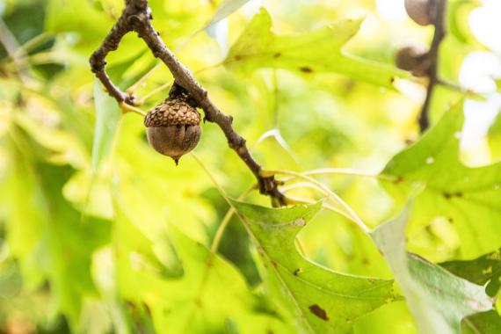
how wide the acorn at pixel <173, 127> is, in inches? 0.6 inches
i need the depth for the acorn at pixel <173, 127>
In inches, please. 10.3 inches
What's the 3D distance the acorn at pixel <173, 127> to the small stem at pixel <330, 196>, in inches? 2.3 inches
